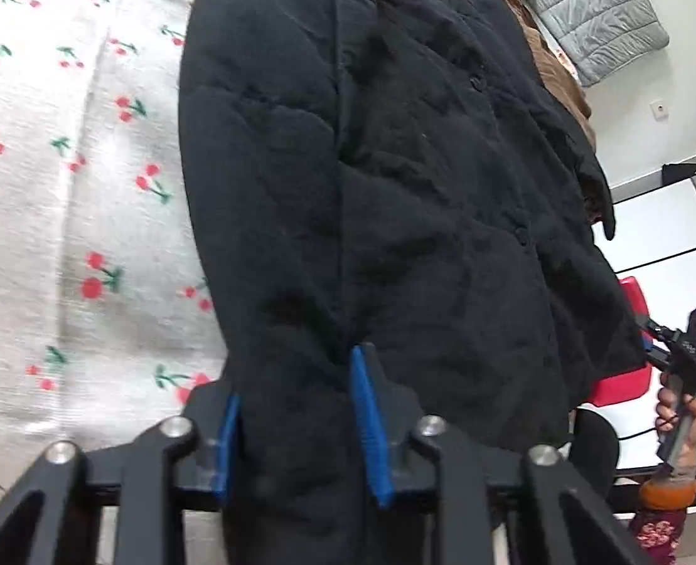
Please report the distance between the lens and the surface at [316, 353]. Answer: About 4.4 in.
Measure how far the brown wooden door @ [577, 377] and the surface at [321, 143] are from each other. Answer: There isn't a brown wooden door in this view.
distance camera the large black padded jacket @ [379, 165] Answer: Approximately 5.8 in.
